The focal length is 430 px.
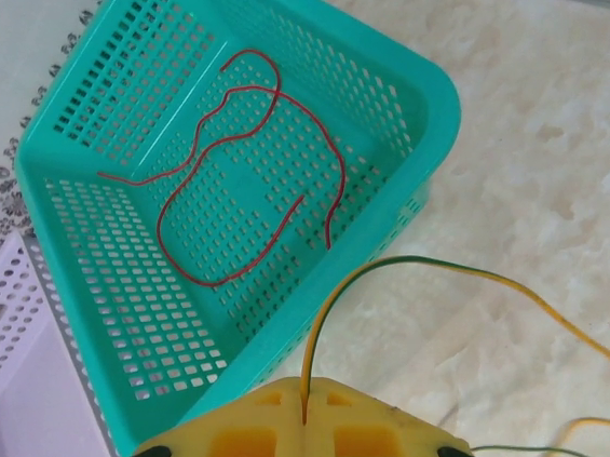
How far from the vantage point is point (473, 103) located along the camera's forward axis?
28.7cm

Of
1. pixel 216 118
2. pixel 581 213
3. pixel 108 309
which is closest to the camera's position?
pixel 581 213

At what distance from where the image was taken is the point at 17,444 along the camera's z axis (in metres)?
0.463

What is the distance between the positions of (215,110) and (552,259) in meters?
0.318

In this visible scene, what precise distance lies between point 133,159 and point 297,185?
8.40 inches

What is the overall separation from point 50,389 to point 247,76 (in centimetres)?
39.6

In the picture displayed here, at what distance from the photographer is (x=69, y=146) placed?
0.419 meters

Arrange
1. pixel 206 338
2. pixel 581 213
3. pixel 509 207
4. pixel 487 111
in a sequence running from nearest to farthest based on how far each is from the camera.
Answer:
pixel 581 213, pixel 509 207, pixel 487 111, pixel 206 338

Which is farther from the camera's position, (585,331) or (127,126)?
(127,126)

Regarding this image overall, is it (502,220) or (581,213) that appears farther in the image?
(502,220)

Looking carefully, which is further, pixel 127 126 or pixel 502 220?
pixel 127 126

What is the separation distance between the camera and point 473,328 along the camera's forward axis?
0.252 m

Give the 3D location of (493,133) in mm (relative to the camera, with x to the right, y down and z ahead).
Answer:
(122, -61, 275)

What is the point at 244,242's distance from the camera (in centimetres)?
35.8

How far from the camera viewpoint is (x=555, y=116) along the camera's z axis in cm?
25.7

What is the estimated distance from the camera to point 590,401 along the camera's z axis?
213 millimetres

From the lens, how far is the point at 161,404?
10.29 inches

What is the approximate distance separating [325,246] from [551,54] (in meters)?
0.192

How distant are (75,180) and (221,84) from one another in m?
0.172

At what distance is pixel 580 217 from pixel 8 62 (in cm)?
47.7

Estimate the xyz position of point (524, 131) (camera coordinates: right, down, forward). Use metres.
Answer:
(0.136, -0.060, 0.264)

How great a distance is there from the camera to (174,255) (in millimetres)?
396

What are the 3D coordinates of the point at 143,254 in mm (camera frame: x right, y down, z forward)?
(-145, 23, 378)
